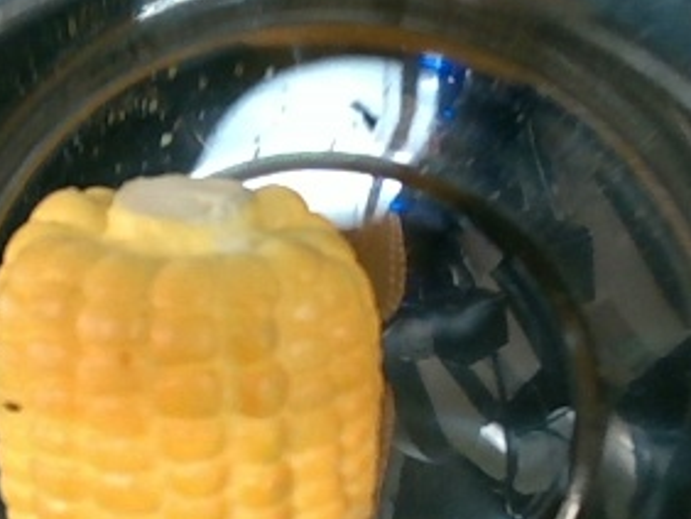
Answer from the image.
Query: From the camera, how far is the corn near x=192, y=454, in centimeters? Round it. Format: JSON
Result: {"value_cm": 10}
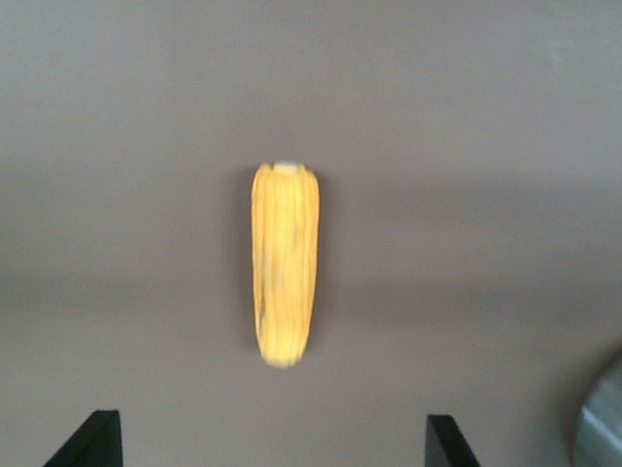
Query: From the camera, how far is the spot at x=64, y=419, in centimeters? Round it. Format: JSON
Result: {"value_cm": 46}
